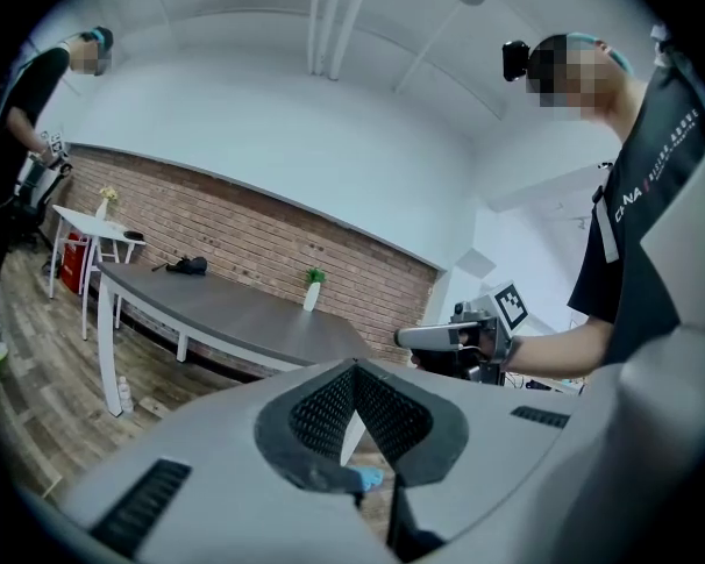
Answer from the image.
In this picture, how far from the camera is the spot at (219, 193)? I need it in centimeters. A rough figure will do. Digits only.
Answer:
109
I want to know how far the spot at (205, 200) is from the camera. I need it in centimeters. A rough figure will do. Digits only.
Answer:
107
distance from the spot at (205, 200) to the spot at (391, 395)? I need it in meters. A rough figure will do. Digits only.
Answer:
1.68
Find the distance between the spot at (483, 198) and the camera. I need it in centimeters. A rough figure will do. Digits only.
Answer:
135
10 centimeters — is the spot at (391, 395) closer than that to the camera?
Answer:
Yes.
